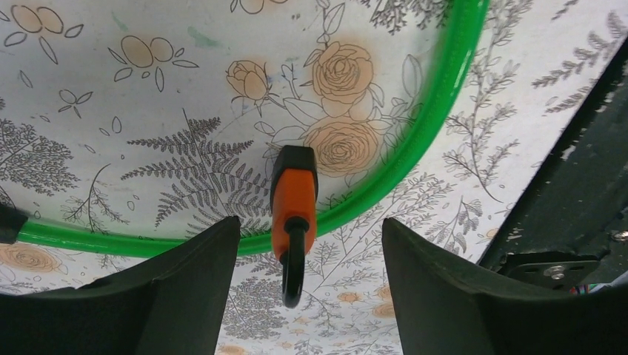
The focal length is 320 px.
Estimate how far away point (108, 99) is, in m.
0.139
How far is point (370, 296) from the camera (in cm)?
28.8
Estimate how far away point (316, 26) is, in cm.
12.1
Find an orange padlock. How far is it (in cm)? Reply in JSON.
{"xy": [294, 200], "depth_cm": 14.0}
